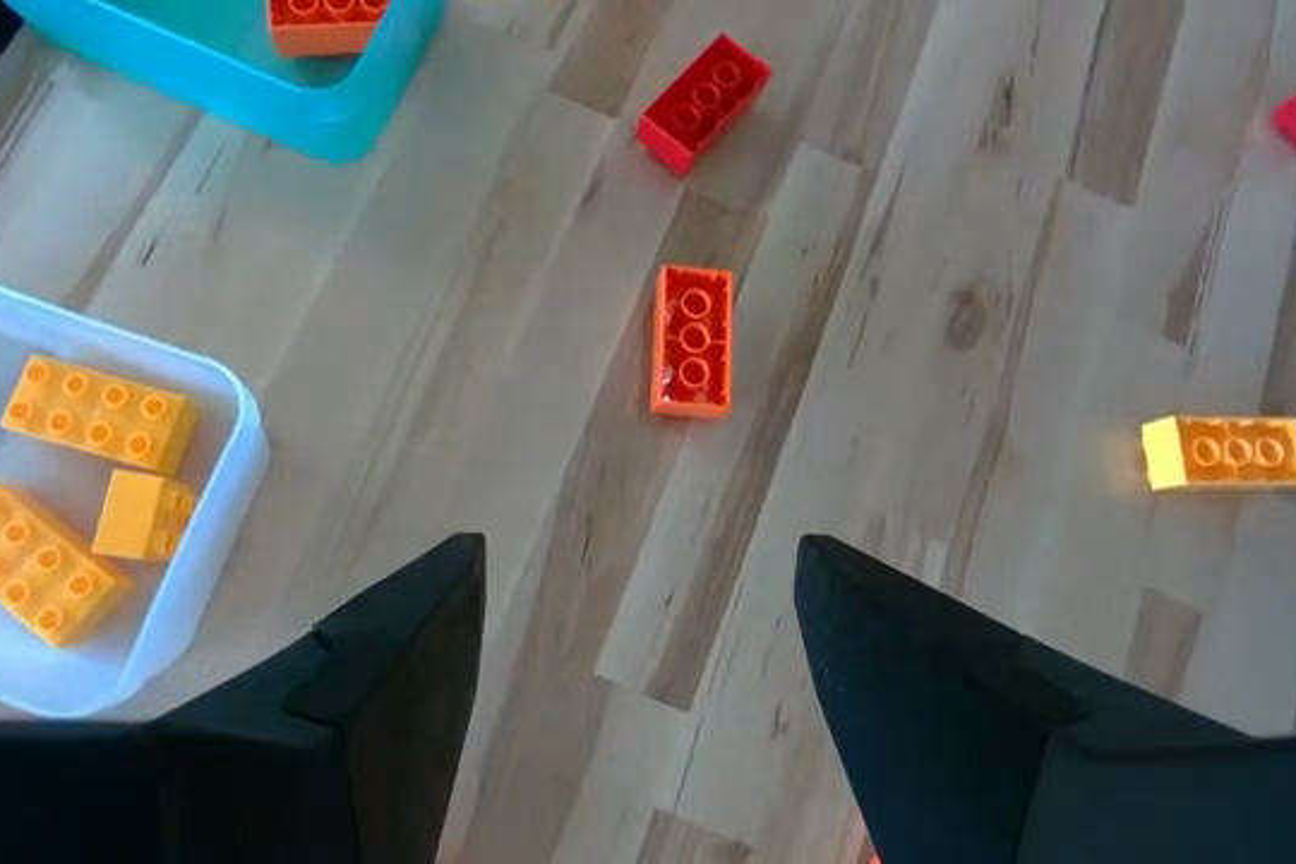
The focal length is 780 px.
For a two-finger grasp, how wide is the red block at (718, 85)?
A) 33 millimeters
B) 20 millimeters
C) 55 millimeters
D) 93 millimeters
=> A
The red block at (718, 85) — real length?
A) 70 millimeters
B) 35 millimeters
=> A
So how far is the red block at (718, 85) from the teal bin at (190, 46)?
A) 231 millimeters
B) 143 millimeters
=> A
